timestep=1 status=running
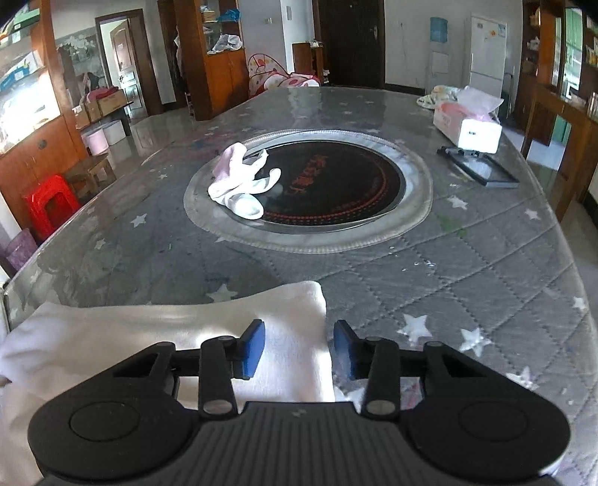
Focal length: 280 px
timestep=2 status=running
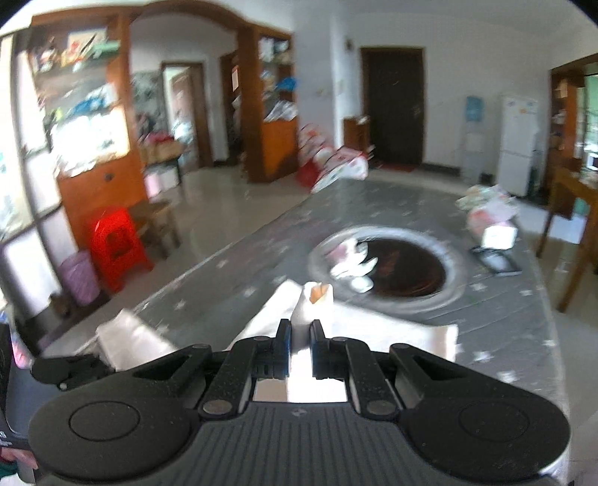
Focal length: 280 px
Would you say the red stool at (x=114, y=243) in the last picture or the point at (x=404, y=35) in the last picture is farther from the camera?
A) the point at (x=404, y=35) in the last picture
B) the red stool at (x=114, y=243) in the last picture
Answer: A
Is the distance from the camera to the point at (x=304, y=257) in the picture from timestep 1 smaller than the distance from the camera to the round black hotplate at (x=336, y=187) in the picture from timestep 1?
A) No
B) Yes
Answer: B
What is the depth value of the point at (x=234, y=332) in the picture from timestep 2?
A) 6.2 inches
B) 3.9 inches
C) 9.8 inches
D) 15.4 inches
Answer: D
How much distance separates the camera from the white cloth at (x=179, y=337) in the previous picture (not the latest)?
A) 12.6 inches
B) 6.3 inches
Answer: B
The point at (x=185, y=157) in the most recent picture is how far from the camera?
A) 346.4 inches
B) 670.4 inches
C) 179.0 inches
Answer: C
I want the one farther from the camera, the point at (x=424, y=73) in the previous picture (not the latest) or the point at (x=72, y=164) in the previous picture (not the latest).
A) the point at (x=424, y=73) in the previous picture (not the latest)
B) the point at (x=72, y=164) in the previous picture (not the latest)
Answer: A
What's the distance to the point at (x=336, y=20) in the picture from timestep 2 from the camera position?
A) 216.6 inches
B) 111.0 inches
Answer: B
